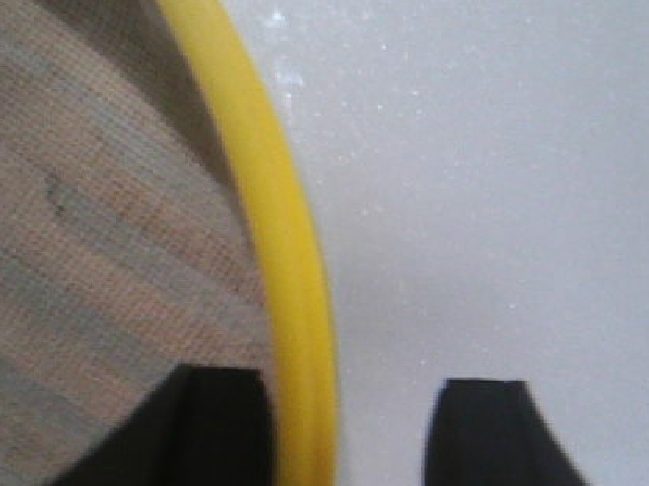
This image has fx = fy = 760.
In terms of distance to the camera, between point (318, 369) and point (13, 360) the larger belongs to point (13, 360).
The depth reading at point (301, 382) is 12 cm.
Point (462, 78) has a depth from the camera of 17 cm.
